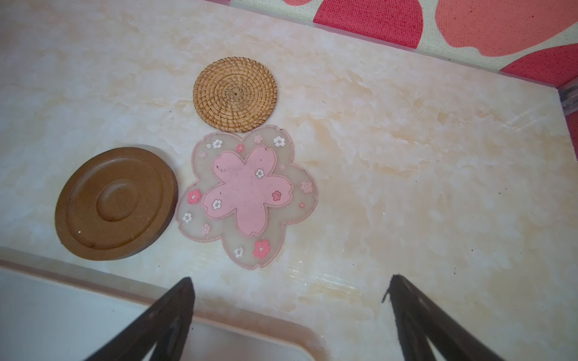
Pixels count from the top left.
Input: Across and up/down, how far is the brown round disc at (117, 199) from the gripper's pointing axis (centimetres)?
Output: The in-plane displacement from the gripper axis to the brown round disc at (117, 199) amounts to 18.3 centimetres left and 2.9 centimetres down.
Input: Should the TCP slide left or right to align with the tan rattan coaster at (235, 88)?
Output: Left, no doubt.
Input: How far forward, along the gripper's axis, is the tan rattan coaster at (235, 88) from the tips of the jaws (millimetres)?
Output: Approx. 226 millimetres.
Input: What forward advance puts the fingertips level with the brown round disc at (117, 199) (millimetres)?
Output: 115 millimetres from the fingertips.
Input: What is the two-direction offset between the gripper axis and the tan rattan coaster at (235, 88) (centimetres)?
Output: The gripper should go 7.4 centimetres left and 6.4 centimetres up.
